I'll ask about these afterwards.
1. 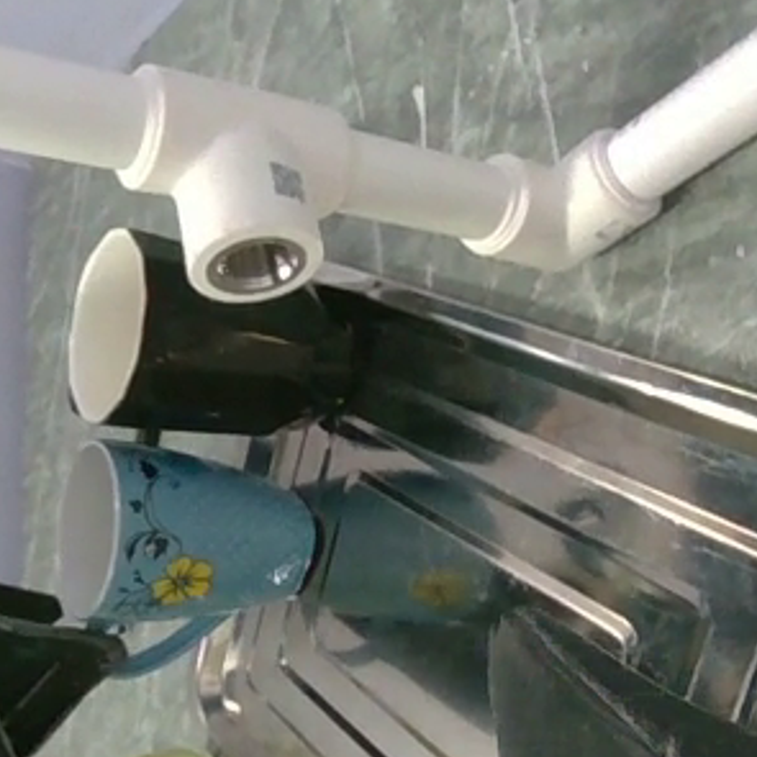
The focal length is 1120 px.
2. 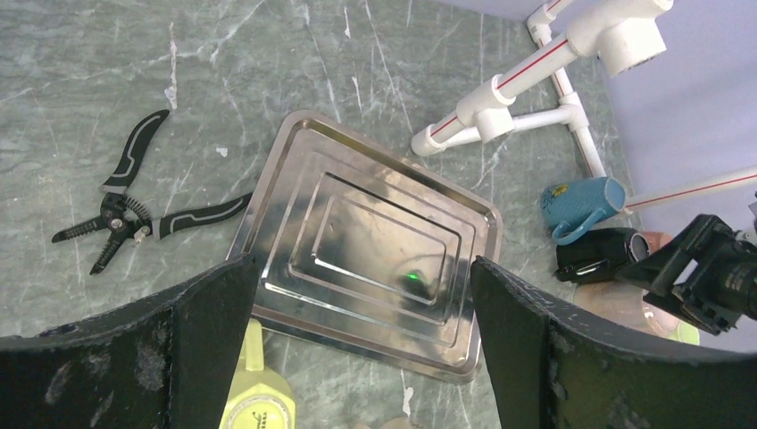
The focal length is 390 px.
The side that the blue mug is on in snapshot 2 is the right.
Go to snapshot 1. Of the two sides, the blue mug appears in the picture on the left.
